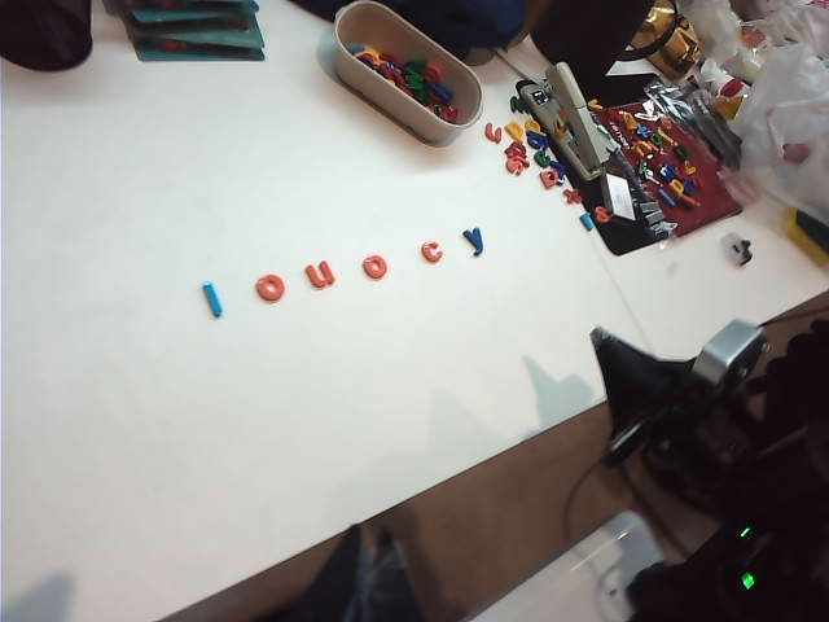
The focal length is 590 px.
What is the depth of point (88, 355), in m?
0.44
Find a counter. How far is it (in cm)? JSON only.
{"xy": [196, 442], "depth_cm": 45.1}
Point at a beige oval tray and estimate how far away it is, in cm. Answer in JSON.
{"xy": [390, 97], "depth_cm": 66.5}
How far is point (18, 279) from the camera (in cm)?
44.0
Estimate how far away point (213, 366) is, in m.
0.48
